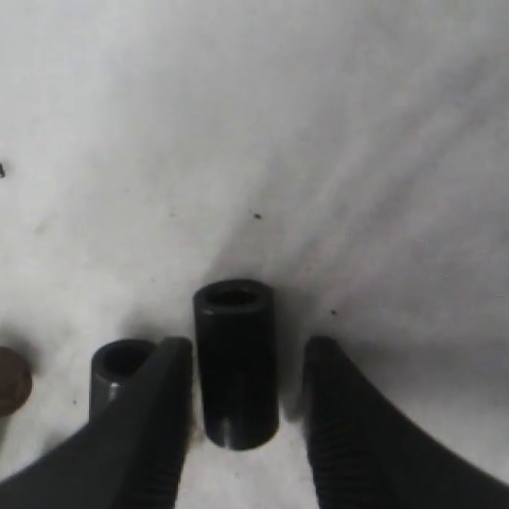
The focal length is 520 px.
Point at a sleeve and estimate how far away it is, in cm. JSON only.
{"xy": [237, 366], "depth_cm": 11.3}
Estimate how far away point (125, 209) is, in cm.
12.7
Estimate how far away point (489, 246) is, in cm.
10.5
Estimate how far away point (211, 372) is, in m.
0.12
